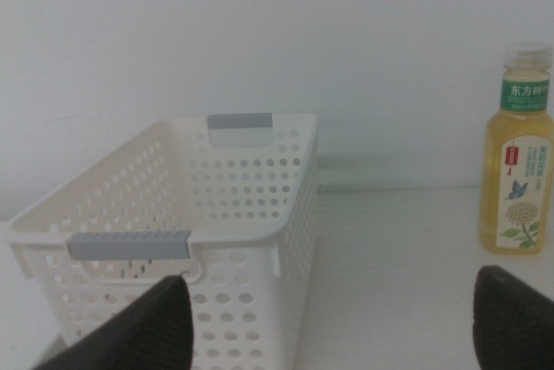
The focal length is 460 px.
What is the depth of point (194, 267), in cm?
26.7
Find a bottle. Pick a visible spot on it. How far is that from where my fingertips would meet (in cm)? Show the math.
Where the fingertips would meet: at (334, 306), depth ≈ 11.9 cm
Bottle: at (521, 127), depth ≈ 42.9 cm
Forward = object depth - fingertip depth = 42.9 - 11.9 = 31.0 cm
Right of the fingertips ≈ 18.3 cm
Down from the fingertips ≈ -8.4 cm
Straight-line distance = √(forward² + right² + down²) = √(31.0² + 18.3² + (-8.4)²) = 37.0 cm
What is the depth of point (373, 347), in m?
0.371
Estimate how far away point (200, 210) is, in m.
0.536
